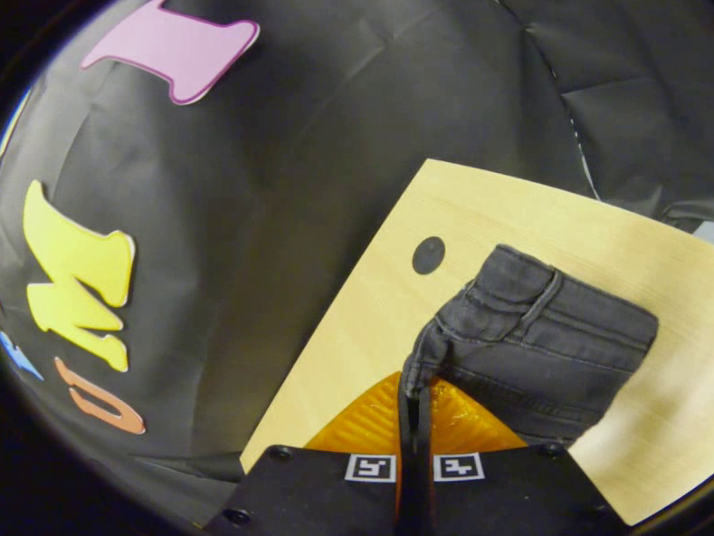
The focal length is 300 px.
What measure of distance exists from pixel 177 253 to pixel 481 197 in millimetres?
430

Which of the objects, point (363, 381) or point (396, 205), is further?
point (396, 205)

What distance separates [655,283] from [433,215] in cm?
30.1

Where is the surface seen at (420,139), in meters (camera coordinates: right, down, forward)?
(0.102, -0.252, 0.451)

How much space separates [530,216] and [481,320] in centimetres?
18.4

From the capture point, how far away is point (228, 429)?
60.7 cm

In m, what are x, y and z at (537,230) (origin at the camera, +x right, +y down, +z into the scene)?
(0.172, -0.040, 0.239)

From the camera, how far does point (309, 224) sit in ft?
1.493

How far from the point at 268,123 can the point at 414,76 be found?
0.253m

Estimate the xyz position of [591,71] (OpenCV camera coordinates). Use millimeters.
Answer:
(488, -500, 335)

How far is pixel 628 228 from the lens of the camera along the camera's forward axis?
156 mm

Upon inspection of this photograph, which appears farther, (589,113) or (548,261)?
(589,113)

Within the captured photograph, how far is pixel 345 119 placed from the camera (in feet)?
1.297

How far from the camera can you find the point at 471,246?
307 millimetres

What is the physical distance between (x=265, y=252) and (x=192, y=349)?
256mm

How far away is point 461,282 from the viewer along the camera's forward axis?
0.979 feet

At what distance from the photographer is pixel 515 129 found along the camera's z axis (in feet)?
1.461

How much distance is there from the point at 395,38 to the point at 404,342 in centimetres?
51.7

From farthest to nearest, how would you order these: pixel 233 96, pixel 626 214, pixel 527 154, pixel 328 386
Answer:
pixel 527 154 > pixel 328 386 > pixel 233 96 > pixel 626 214

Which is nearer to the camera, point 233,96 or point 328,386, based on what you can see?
point 233,96

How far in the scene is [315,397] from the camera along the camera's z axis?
45.0 centimetres

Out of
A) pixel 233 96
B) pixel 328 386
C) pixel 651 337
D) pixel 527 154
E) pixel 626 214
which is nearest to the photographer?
pixel 651 337

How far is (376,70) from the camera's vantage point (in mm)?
360
